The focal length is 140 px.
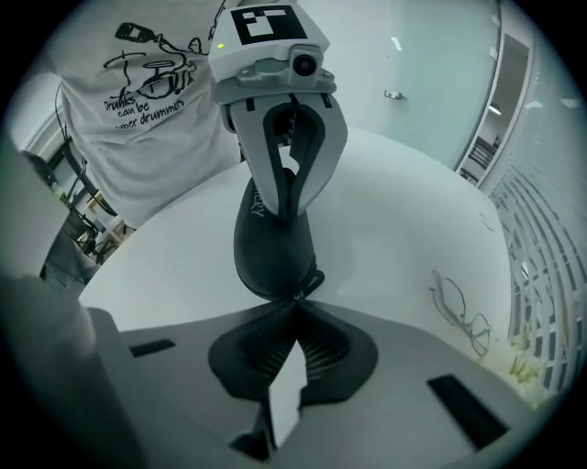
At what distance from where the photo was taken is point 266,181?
9.3cm

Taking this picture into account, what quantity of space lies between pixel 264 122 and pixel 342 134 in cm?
6.4

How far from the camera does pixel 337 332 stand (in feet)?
0.22

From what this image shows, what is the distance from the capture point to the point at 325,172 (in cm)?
10.0

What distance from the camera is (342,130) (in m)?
0.10

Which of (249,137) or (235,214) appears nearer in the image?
(249,137)

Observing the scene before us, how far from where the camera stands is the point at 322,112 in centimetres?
9.3

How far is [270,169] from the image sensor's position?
93 millimetres

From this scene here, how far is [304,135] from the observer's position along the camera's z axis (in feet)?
0.35

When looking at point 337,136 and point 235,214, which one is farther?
point 235,214

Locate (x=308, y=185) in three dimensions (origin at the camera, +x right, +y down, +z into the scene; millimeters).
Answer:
(10, -34, 99)

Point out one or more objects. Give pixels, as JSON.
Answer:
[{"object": "black glasses case", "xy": [272, 239]}, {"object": "white table", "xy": [413, 210]}]

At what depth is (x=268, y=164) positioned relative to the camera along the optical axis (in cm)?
9.2

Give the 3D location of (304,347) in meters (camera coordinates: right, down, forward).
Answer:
(0.007, 0.087, 0.087)

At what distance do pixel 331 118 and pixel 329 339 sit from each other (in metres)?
0.16
